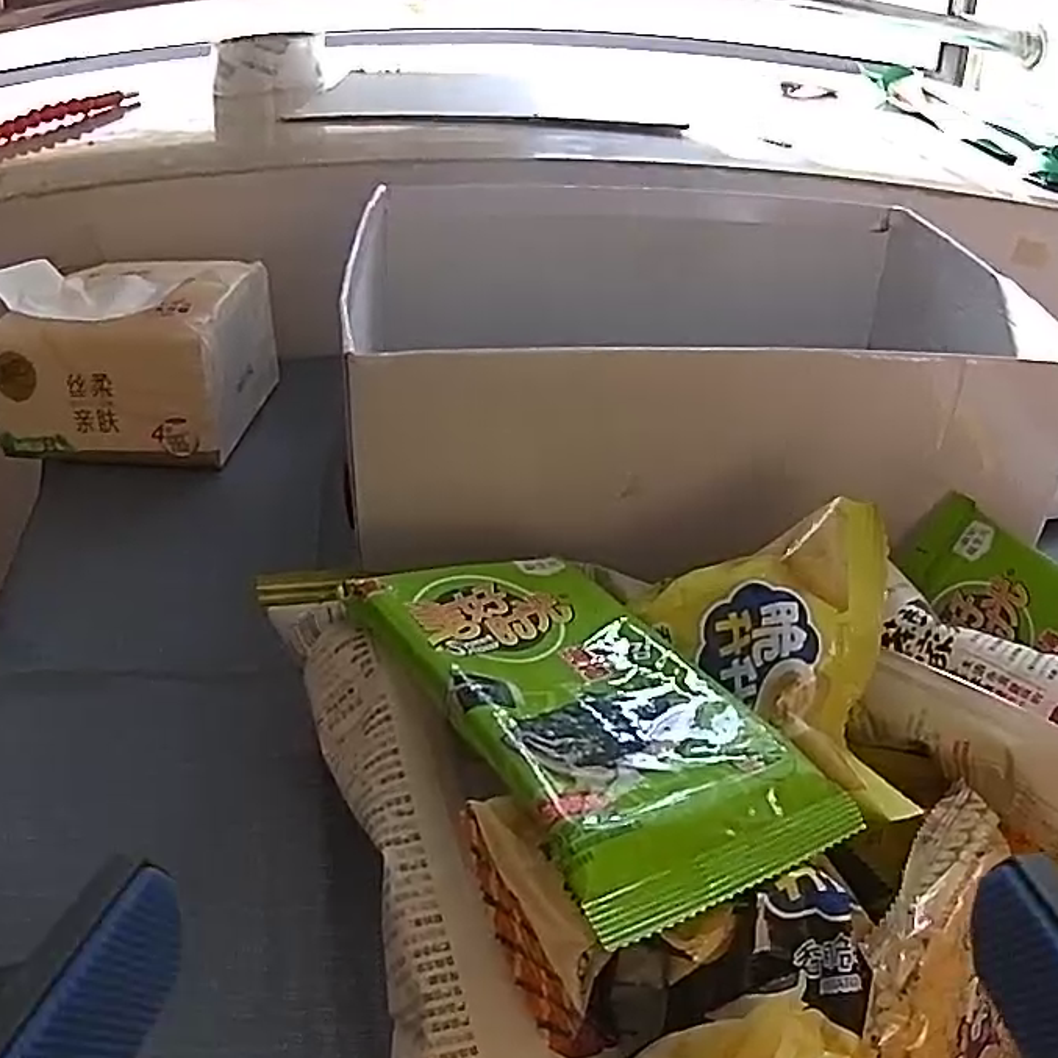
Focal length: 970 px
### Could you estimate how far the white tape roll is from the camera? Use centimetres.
Approx. 67.0 centimetres

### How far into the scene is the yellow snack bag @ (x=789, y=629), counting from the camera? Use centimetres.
Approx. 25.5 centimetres

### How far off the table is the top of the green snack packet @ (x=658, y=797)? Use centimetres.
Approx. 8.6 centimetres

